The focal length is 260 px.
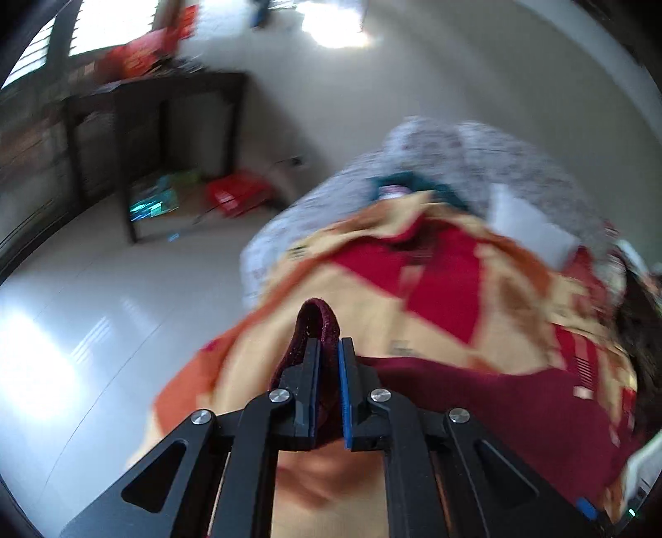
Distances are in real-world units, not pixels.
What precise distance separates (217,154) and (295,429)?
1.707 meters

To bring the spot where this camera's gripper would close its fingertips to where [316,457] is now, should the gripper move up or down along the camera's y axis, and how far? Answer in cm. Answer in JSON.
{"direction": "down", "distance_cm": 12.1}

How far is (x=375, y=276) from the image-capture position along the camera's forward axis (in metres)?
0.347

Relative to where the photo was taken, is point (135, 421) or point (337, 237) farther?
point (135, 421)

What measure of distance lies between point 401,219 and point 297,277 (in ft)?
0.729

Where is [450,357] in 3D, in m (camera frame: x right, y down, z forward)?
(0.152, 0.100, 0.281)

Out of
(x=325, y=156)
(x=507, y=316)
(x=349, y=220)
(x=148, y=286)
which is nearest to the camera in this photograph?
(x=507, y=316)

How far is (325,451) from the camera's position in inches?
7.28

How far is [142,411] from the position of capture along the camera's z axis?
568mm

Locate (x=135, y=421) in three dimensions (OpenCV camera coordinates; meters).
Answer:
(-0.619, 0.460, 0.534)

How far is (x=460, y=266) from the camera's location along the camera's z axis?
15.94 inches

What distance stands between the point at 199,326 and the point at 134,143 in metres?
1.475

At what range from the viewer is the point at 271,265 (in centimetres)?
45.4

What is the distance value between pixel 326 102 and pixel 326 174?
15.60 inches

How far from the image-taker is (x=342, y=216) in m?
0.581

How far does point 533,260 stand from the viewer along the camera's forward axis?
460 mm

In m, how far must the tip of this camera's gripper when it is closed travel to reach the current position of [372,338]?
0.175

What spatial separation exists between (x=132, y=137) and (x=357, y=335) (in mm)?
1938

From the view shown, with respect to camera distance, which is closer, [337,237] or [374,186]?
[337,237]

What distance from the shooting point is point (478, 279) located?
1.237ft

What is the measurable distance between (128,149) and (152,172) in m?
0.297

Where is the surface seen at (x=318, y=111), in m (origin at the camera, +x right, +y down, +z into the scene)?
(-0.054, -0.843, 1.091)

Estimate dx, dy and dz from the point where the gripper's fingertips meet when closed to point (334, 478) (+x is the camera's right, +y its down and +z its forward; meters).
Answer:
(0.004, 0.136, 0.037)

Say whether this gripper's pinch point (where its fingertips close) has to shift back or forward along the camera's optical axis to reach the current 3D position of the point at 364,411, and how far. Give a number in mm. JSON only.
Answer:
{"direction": "back", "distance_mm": 58}

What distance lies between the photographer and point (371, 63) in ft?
2.778

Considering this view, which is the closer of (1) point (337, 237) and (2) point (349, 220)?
(1) point (337, 237)

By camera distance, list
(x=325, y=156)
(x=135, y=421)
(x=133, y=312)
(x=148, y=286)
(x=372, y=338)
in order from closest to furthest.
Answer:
(x=372, y=338), (x=135, y=421), (x=133, y=312), (x=148, y=286), (x=325, y=156)
